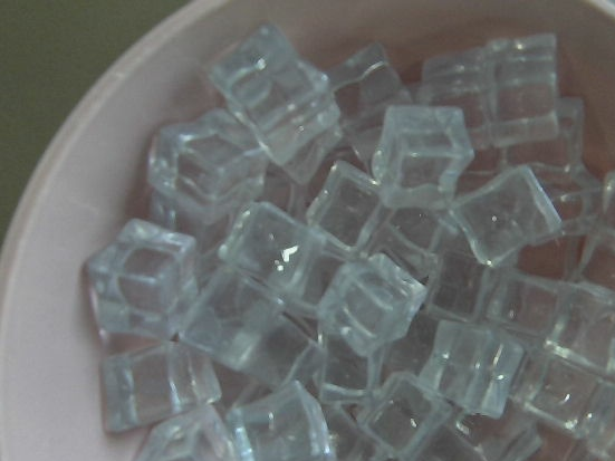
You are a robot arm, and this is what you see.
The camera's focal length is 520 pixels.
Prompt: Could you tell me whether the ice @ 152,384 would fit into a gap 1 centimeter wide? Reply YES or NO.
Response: NO.

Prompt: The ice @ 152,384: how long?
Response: 3.0 centimeters.

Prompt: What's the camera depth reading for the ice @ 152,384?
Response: 14.5 centimeters.

